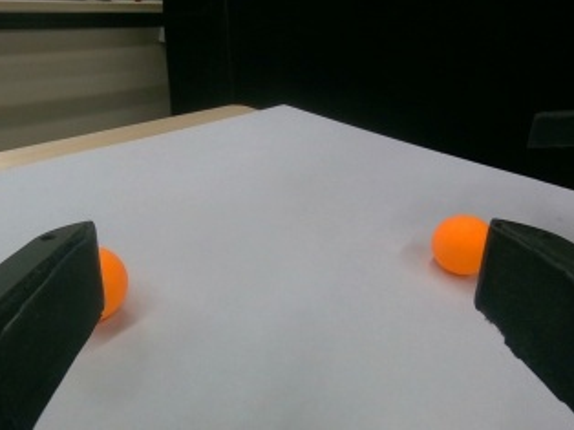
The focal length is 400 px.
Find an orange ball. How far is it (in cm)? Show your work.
Location: (459, 235)
Edges: (452, 271), (464, 214)
Size in the image = √((464 − 452)² + (271 − 214)²) = 58 px
Real size ≈ 3.9 cm
Depth = focal length × real size / size in the image = 400 × 3.9 / 58 = 26.9 cm
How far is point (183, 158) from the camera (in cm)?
41.5
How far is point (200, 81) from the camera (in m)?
1.34
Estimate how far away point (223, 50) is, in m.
1.33
